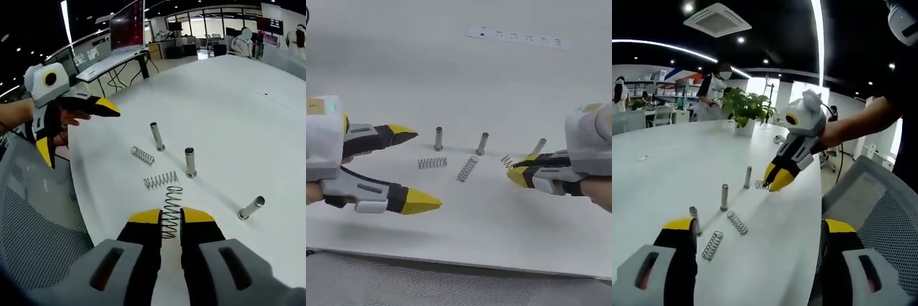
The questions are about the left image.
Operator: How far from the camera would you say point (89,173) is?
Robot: 0.267m
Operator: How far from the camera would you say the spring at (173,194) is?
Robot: 0.191m
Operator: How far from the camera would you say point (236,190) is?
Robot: 0.164m
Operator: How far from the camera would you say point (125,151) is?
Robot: 0.279m
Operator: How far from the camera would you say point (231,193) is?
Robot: 0.164m
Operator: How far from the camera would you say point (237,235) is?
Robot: 0.123m
